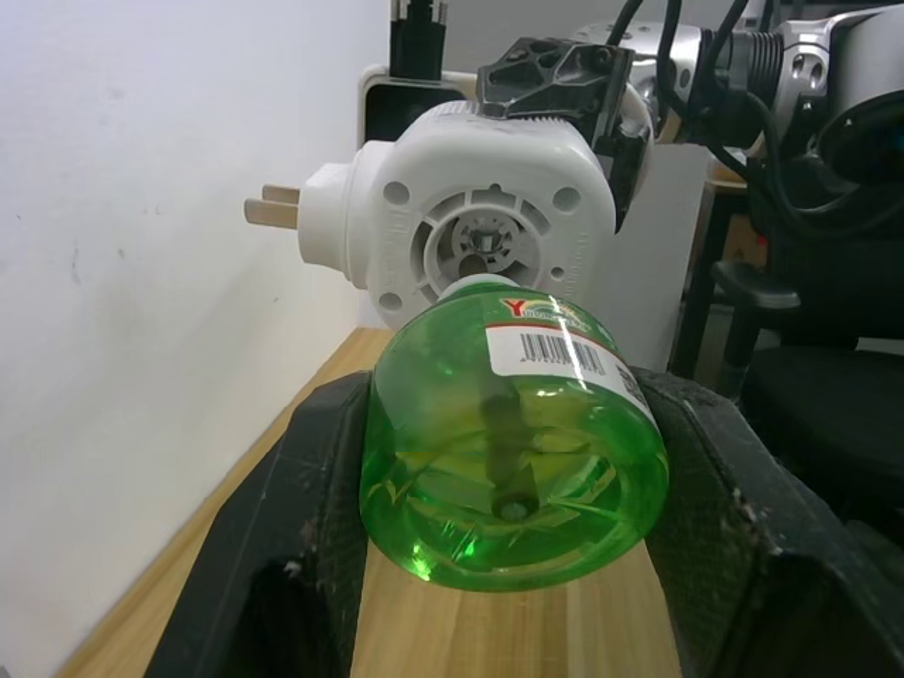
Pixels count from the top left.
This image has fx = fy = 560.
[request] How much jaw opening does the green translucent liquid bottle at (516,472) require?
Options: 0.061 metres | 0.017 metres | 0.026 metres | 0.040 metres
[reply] 0.040 metres
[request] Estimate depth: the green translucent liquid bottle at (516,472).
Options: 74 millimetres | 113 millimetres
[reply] 74 millimetres
